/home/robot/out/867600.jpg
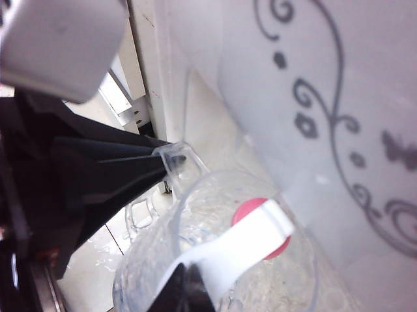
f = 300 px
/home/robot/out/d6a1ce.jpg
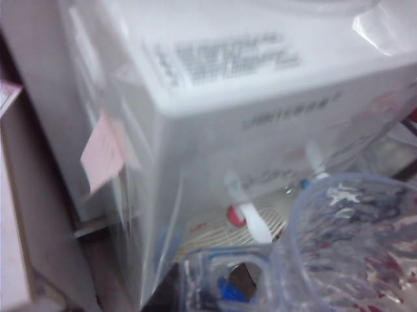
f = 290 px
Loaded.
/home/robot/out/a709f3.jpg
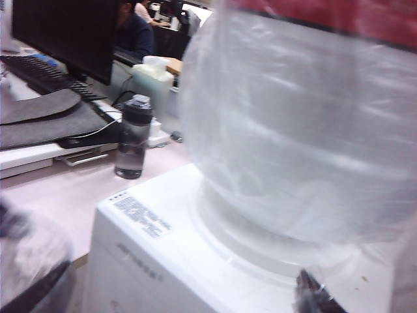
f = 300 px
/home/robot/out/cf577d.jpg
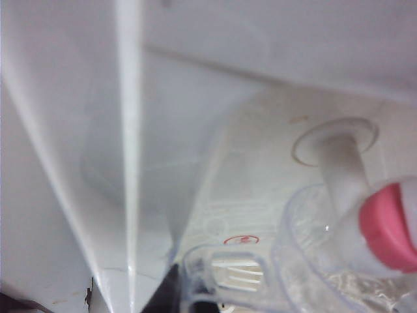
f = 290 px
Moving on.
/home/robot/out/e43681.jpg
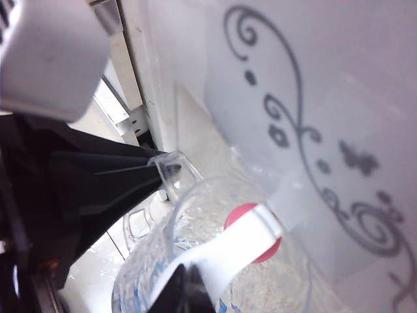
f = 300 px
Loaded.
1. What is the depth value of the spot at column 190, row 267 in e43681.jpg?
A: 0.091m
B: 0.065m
A
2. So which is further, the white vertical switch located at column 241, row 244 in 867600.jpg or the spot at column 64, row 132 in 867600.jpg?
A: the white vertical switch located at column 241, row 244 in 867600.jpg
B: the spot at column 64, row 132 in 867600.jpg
B
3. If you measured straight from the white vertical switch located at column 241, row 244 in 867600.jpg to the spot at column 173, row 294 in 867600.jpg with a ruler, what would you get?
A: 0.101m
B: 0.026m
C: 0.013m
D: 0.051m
B
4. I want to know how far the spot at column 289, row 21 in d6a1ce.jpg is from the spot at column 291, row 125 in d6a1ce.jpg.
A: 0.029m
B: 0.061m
B
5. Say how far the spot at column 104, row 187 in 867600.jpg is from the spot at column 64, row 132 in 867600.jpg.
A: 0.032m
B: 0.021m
A
